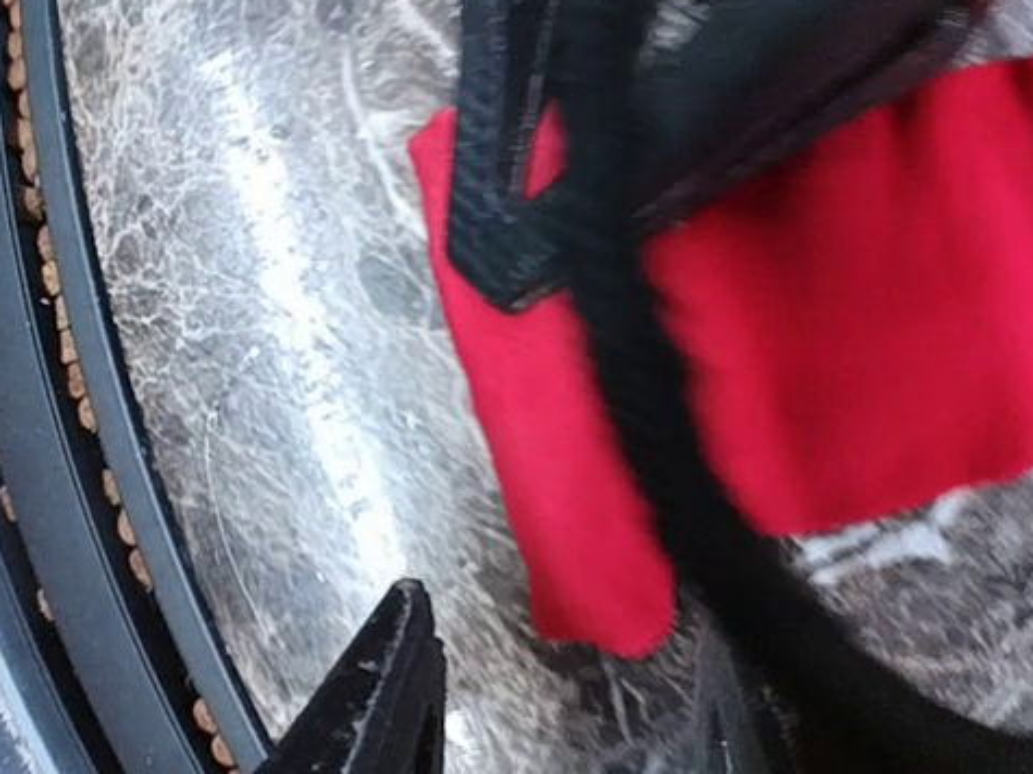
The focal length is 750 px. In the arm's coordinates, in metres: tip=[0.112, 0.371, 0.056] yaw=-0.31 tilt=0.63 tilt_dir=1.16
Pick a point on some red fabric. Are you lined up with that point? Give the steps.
Red fabric: at (927, 311)
Going straight down, the gripper lands at: (563, 567)
Error right in the picture: about 0.064 m
Error up in the picture: about 0.038 m
Picture right, in the arm's axes = (cos(yaw), sin(yaw)) = (cos(-0.31), sin(-0.31)) = (0.952, -0.305)
Picture up, in the arm's axes = (-sin(yaw), cos(yaw)) = (0.305, 0.952)
Move = error right * picture right + error up * picture up = 0.064 * (0.952, -0.305) + 0.038 * (0.305, 0.952) = (0.073, 0.017) m
Target = tip + move = (0.112, 0.371) + (0.073, 0.017) = (0.185, 0.388) m
Length of the move = sqrt(0.073^2 + 0.017^2) = 0.075 m
Lined up (within 0.02 m)? 0.075 >= 0.02, so no
